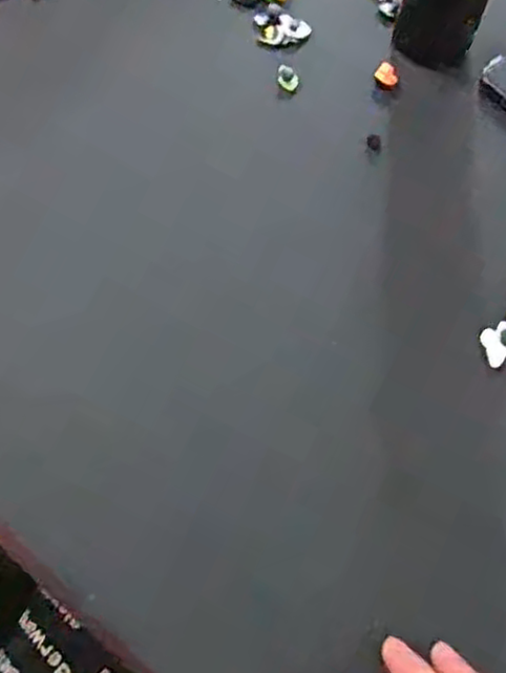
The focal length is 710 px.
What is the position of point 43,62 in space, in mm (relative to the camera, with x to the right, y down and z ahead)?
(-162, -214, 540)

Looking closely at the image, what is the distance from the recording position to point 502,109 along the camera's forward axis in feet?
1.709

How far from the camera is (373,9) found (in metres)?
0.580

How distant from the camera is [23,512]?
52.4cm

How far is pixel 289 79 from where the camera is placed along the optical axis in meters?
0.531

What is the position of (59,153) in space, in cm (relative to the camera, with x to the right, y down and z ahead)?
(-14.6, -14.0, 53.1)

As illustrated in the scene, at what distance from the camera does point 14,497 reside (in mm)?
526

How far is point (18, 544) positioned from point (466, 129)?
1.448 feet

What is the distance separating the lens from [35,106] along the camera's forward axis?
53.2cm

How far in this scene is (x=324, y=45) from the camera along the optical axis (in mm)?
553

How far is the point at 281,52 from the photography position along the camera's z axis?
0.548 meters

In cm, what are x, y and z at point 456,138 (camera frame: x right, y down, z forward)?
(15.0, -14.6, 50.7)

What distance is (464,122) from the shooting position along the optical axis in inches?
20.26
